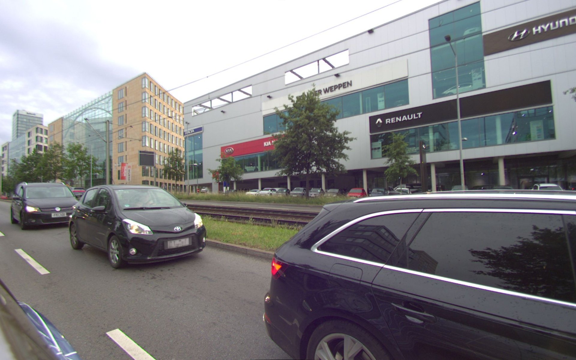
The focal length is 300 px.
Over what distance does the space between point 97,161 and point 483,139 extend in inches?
2835

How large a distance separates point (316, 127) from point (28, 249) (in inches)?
898

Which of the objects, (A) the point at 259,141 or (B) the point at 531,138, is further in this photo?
(A) the point at 259,141

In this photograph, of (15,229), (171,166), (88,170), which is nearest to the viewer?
(15,229)

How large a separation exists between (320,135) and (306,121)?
2.10 meters

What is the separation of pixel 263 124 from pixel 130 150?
4367 cm

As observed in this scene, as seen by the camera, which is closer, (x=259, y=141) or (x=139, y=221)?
(x=139, y=221)

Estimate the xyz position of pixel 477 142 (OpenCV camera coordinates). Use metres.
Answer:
(19.07, -3.49, 29.44)

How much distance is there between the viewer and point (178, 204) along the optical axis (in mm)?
6600

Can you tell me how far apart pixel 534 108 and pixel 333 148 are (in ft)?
59.5

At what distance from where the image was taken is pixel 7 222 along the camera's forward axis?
1275 cm

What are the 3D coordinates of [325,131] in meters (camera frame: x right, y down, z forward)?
(4.20, -4.67, 30.33)

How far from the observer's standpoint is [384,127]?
116 feet

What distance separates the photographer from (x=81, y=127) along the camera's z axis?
87.7ft

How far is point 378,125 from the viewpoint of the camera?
1406 inches

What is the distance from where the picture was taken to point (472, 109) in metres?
29.8

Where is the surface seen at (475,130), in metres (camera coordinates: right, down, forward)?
(18.94, -4.68, 29.62)

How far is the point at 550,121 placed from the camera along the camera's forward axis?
85.7 ft

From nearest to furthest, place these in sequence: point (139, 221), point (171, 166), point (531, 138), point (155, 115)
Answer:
1. point (139, 221)
2. point (531, 138)
3. point (171, 166)
4. point (155, 115)

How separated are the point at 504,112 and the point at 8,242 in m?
35.5

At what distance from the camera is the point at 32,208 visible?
10.3m

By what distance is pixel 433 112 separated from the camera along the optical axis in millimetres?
32003

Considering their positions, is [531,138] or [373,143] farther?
[373,143]
